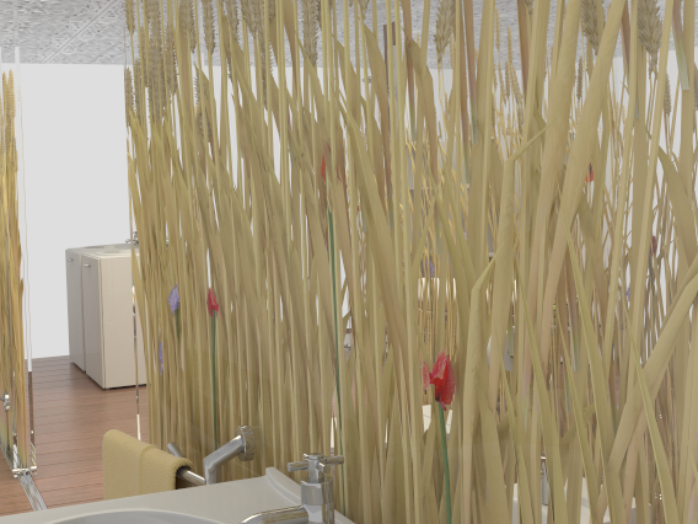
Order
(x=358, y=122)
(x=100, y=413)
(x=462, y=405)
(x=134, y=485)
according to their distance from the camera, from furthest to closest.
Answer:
(x=100, y=413)
(x=134, y=485)
(x=358, y=122)
(x=462, y=405)

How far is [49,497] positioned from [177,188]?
9.64 feet

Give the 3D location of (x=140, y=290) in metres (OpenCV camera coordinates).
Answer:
(-0.40, 0.05, 2.12)

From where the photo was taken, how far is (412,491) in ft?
3.36

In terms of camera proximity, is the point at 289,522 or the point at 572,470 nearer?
the point at 572,470

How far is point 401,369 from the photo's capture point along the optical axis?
1.03m

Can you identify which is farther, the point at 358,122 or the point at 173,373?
the point at 173,373

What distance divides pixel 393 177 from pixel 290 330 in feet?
1.17

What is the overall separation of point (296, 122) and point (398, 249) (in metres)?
0.30

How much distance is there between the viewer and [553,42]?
0.76 metres

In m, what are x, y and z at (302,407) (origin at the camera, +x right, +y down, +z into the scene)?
(-0.05, 0.17, 1.29)

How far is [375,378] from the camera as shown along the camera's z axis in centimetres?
109

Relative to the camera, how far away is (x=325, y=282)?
1202mm

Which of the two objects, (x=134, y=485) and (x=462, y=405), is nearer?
(x=462, y=405)

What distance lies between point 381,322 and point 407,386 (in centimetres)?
8

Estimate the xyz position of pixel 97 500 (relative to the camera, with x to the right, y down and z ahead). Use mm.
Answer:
(-971, 919, 4338)

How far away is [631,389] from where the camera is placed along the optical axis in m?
0.70

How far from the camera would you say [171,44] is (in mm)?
1791

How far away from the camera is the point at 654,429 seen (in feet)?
2.24

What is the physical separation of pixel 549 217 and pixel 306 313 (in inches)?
20.9

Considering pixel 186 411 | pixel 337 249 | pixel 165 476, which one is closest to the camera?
pixel 337 249

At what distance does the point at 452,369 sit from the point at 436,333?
39mm

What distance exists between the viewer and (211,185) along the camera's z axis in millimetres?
1607
